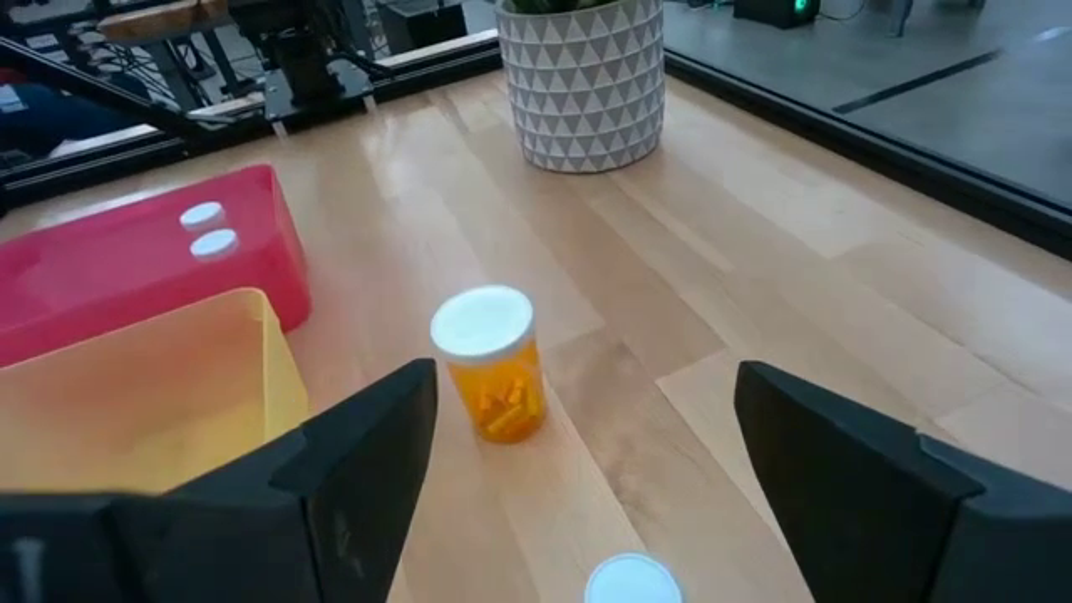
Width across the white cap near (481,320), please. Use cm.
4.5
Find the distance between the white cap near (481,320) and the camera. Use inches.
9.1
